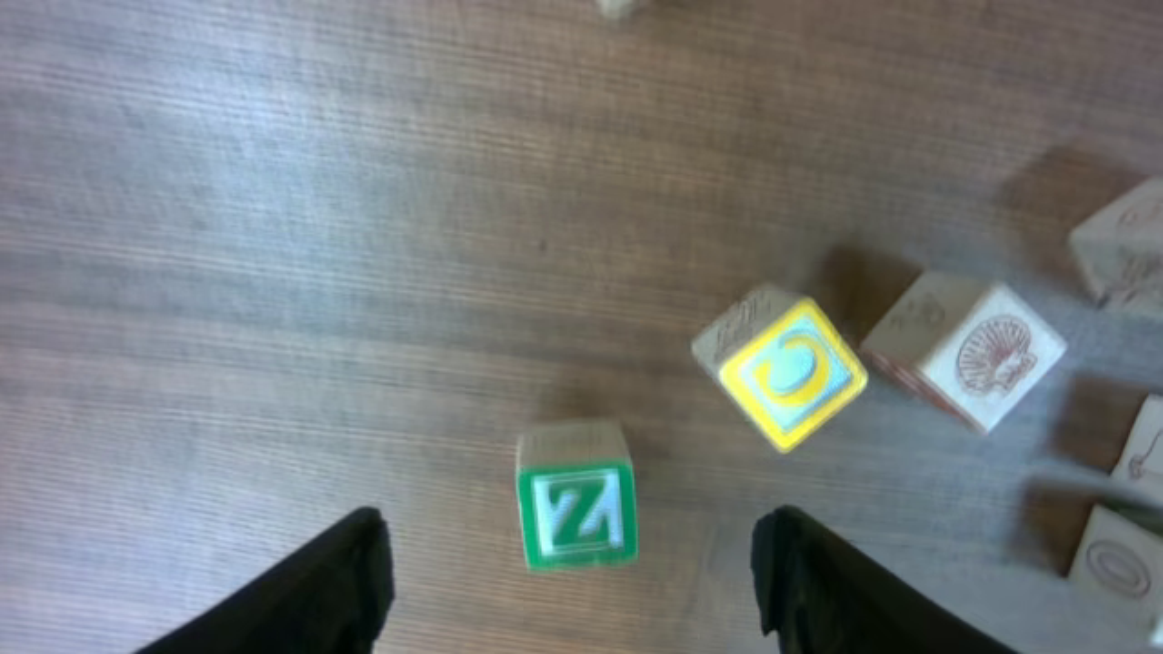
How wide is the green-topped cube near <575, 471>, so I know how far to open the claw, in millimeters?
approx. 30 millimetres
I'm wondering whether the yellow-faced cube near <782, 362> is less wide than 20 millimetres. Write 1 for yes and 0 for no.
0
